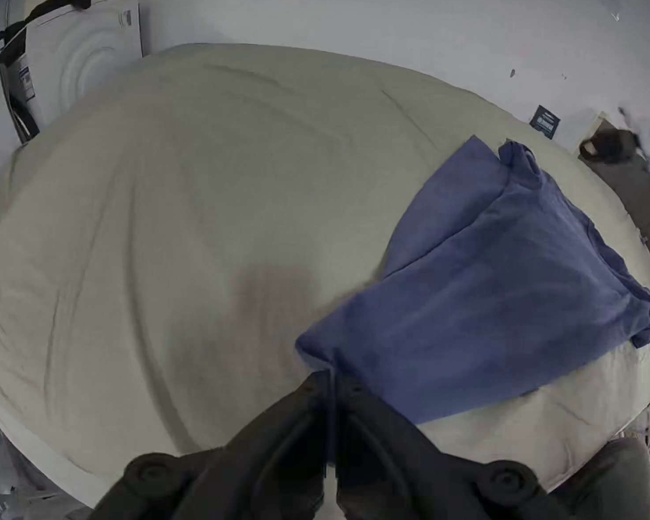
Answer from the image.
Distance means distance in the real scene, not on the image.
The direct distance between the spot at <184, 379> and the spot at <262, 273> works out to 3.4 in.
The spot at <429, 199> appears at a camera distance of 9.3 in.
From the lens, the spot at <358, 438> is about 2.7 in away.
